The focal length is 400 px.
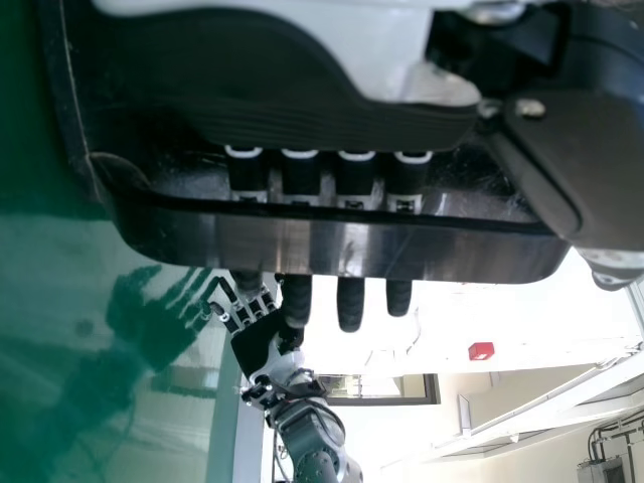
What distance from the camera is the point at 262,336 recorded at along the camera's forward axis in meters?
0.436

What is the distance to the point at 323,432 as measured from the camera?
0.350 meters

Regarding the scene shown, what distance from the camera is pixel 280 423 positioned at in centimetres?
36.8

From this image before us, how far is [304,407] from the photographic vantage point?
0.369m

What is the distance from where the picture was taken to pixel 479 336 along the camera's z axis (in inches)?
49.36

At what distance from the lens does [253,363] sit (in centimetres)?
40.6

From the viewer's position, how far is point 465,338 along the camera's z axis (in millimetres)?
1260

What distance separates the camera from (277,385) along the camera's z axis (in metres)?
0.380
